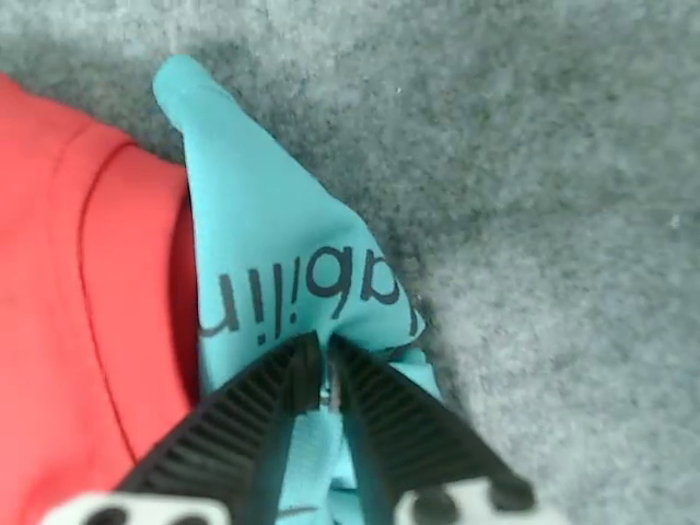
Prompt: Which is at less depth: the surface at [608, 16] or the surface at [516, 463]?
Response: surface at [608, 16]

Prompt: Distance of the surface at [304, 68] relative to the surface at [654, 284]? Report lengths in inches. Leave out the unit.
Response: 4.6

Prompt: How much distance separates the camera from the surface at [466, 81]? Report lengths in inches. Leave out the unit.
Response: 5.2

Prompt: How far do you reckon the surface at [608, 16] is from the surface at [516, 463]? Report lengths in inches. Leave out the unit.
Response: 5.2

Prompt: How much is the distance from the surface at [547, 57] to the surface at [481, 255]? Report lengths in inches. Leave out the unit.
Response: 2.2

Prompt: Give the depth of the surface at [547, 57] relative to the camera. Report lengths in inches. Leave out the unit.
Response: 5.1

